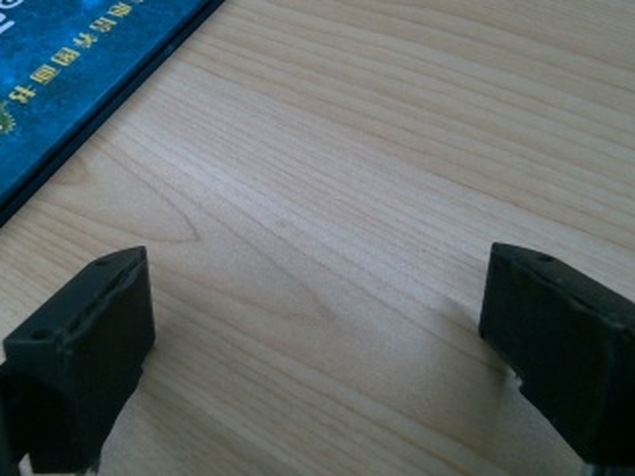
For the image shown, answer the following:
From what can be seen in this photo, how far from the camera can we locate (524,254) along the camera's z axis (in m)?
0.09

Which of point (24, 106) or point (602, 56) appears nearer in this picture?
point (24, 106)

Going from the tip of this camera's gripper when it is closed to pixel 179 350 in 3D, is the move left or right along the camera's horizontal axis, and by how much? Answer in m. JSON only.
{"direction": "left", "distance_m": 0.032}

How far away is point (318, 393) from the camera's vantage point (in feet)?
0.33

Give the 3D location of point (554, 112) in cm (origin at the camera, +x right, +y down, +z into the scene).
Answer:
(7.7, -4.1, 14.7)

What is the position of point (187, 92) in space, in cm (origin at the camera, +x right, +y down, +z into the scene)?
(-4.3, -4.9, 14.1)

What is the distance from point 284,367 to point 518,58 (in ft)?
0.45

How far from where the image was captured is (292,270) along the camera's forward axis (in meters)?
0.11

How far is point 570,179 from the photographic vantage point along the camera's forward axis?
134 mm

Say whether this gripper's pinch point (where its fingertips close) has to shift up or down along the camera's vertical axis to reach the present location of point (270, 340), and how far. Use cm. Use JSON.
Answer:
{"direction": "down", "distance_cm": 1.8}

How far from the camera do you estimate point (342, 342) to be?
10.5 centimetres

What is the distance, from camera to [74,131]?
12.9cm

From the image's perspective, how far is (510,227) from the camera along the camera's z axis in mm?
125

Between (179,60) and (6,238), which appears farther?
(179,60)

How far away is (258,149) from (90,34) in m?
0.08

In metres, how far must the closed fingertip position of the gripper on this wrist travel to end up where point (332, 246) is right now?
0.008

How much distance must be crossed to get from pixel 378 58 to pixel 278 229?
0.08 meters

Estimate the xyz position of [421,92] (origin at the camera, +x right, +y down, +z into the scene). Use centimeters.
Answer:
(3.5, -4.9, 14.8)

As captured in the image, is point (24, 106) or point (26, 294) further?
point (24, 106)

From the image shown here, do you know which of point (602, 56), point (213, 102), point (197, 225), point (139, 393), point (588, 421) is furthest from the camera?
point (602, 56)

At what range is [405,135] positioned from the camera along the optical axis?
138mm

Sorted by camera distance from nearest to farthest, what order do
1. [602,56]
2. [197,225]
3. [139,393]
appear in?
[139,393]
[197,225]
[602,56]

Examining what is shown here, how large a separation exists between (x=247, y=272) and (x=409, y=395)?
0.05 m

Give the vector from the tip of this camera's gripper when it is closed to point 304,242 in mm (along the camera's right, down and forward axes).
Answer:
(-3, -5, 4)

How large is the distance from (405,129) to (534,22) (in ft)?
0.25

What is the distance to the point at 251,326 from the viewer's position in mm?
105

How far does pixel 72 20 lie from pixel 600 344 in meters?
0.18
